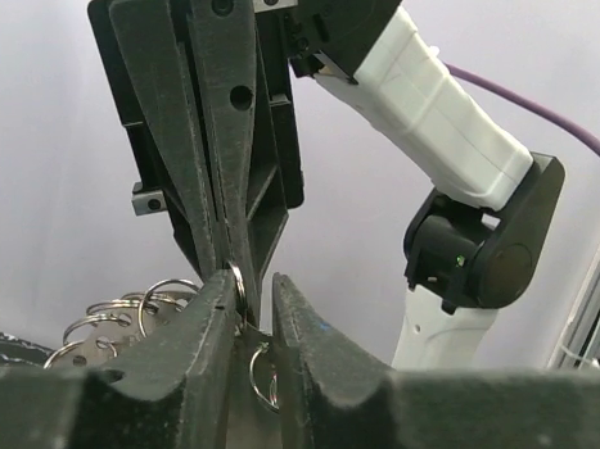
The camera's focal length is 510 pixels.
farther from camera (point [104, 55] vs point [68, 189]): point [68, 189]
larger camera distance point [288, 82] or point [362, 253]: point [362, 253]
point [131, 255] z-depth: 77.7 cm
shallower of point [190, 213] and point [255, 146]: point [190, 213]
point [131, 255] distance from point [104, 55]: 63.3 cm
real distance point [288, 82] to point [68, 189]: 65.5 cm
